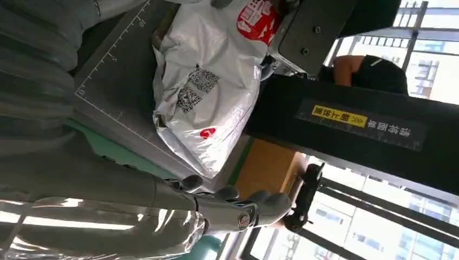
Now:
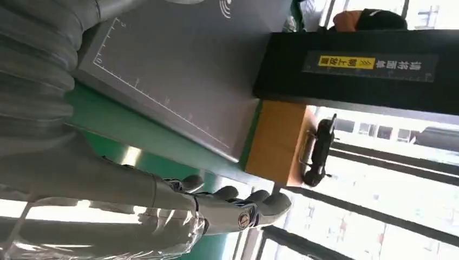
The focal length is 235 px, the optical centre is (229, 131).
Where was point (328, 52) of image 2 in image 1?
[323, 103]
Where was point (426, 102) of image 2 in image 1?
[413, 171]
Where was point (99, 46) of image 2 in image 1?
[85, 78]
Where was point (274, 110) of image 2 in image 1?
[264, 148]
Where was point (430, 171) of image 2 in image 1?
[416, 223]
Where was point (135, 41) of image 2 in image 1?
[124, 74]
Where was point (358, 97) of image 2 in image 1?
[347, 153]
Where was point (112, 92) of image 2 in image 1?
[91, 123]
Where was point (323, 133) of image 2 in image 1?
[310, 180]
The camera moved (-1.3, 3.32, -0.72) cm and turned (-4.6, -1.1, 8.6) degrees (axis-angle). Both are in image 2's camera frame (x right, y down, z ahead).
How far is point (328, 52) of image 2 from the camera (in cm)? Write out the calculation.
In image 1: (323, 103)
Lens distortion: small
With the camera's turn undone = (323, 103) rotated by (4.6, 1.1, -8.6) degrees = (323, 69)
Parallax in y = 69 - 52 = 17 px
Pixels from centre = 69 - 131 = -62 px
Depth = (focal length × move down - pixels from centre × move ahead) / parallax = (235 × 3.32 - (-62) × (-0.72)) / 17 = (780.2 - 44.64) / 17 = 735.56 / 17 = 43.3 cm
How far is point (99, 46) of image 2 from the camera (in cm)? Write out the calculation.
In image 1: (85, 78)
Lens distortion: small
With the camera's turn undone = (85, 78) rotated by (4.6, 1.1, -8.6) degrees = (81, 81)
Parallax in y = 81 - 46 = 35 px
Pixels from centre = 81 - 131 = -50 px
Depth = (focal length × move down - pixels from centre × move ahead) / parallax = (235 × 3.32 - (-50) × (-0.72)) / 35 = (780.2 - 36) / 35 = 744.2 / 35 = 21.3 cm
